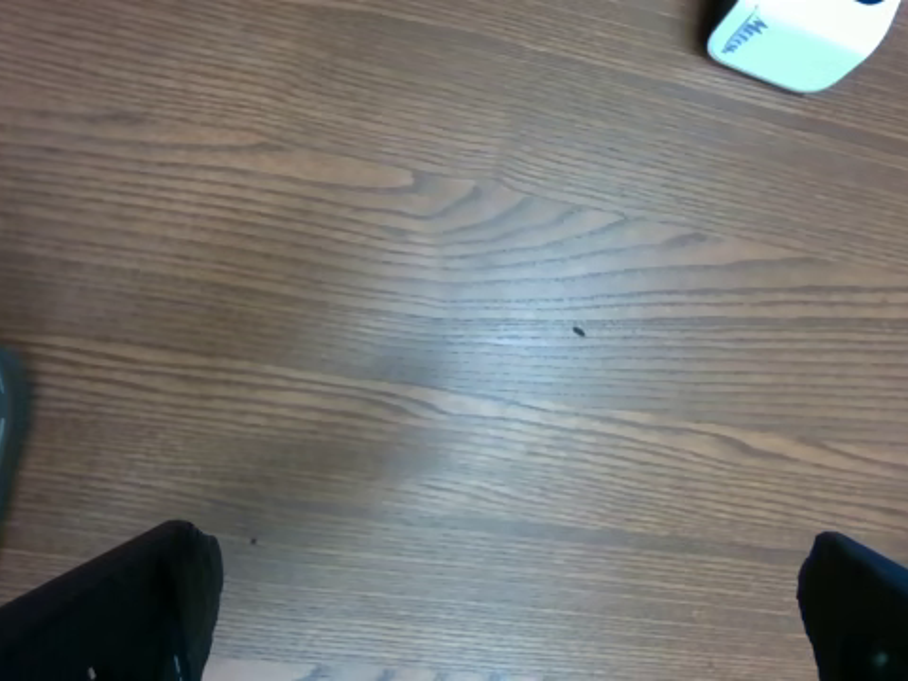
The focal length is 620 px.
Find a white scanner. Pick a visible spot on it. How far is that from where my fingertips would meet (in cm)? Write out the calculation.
Where the fingertips would meet: at (500, 560), depth ≈ 9.5 cm
White scanner: at (795, 44), depth ≈ 35.8 cm
Ahead = object depth − fingertip depth = 35.8 − 9.5 = 26.3 cm
Right of the fingertips ≈ 17.0 cm
Down from the fingertips ≈ -20.9 cm
Straight-line distance = √(ahead² + right² + down²) = √(26.3² + 17.0² + (-20.9)²) = 37.6 cm
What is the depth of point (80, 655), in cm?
6.9
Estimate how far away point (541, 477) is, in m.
0.37
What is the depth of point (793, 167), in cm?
40.4
